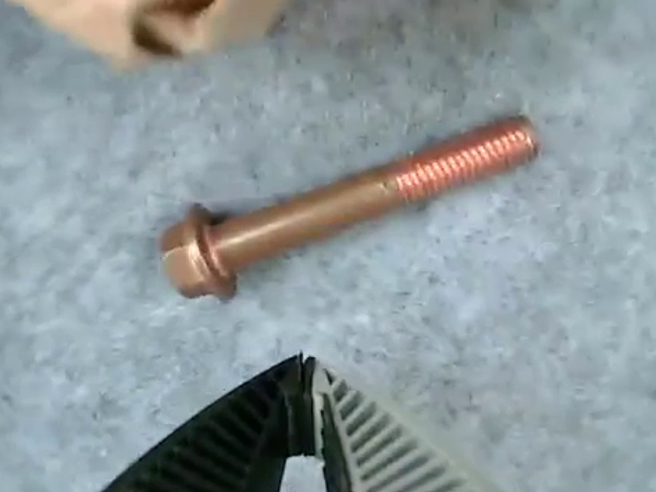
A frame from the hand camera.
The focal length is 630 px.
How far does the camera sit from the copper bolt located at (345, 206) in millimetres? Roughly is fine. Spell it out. one hundred twenty-three millimetres
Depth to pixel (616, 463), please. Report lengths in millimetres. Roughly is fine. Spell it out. one hundred fifty millimetres
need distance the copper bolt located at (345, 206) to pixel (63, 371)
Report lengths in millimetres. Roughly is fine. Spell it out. seventy-nine millimetres
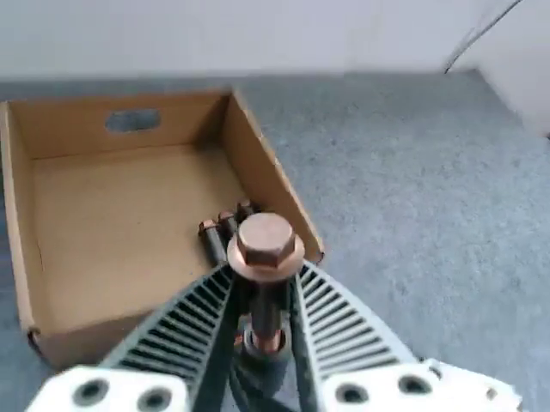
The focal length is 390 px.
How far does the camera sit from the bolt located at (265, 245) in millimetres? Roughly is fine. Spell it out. one hundred six millimetres
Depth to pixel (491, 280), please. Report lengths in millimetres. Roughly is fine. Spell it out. three hundred sixty-six millimetres
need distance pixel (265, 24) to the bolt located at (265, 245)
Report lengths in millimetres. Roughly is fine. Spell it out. three hundred ninety-nine millimetres
